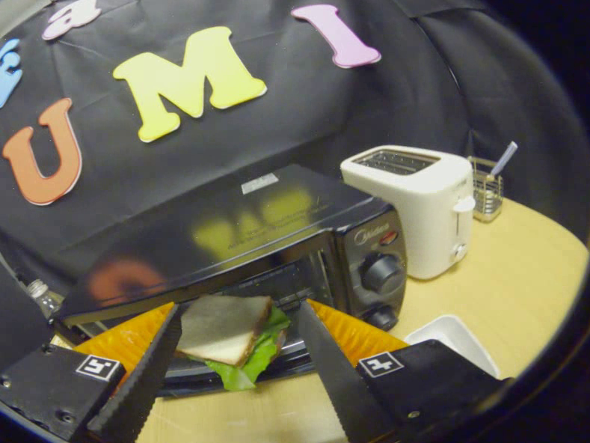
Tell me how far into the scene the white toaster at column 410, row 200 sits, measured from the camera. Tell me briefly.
Its depth is about 10.9 inches.
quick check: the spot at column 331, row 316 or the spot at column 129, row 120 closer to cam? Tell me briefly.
That would be the spot at column 331, row 316.
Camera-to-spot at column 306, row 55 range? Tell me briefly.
Looks like 19.2 inches.
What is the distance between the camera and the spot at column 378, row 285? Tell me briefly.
It's roughly 7.1 inches from the lens.
